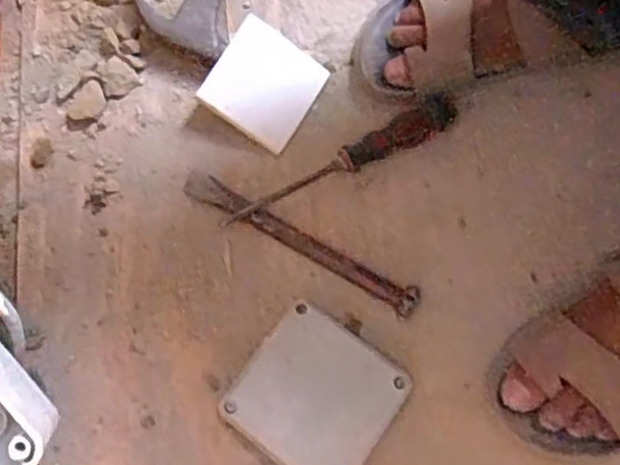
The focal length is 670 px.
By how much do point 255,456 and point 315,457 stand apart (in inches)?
2.19

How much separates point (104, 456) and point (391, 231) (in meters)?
0.284

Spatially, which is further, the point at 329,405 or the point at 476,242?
the point at 476,242

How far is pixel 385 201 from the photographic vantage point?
1.835ft

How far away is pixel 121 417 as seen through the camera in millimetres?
534

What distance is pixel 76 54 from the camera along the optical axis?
1.801ft

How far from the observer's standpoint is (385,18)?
56.6 centimetres

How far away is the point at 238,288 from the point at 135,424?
13.1 cm

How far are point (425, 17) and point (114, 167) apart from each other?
0.949 feet

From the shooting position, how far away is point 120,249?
54.5 centimetres

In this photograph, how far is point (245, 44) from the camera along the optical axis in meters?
0.533

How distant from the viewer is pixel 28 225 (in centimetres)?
54.1

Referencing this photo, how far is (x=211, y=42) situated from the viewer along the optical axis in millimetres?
539

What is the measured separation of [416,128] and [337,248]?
0.119m

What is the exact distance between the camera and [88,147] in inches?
21.51

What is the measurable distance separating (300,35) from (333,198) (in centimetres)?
15.2

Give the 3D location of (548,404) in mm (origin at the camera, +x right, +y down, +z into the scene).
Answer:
(169, 119, 519)

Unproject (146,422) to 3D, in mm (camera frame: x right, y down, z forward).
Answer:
(-129, 144, 536)

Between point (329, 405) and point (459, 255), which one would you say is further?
point (459, 255)

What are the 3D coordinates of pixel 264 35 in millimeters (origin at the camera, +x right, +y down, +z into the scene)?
(-39, -167, 540)
